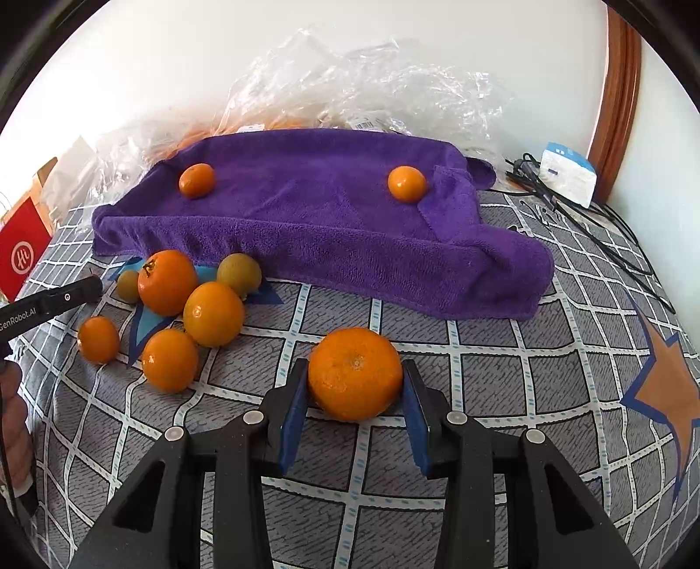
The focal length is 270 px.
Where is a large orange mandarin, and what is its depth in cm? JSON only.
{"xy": [355, 374], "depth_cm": 9.9}
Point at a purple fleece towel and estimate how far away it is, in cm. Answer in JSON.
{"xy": [305, 202], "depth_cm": 21.5}
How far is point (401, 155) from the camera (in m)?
0.264
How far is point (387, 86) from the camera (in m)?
0.294
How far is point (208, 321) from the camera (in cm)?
11.6
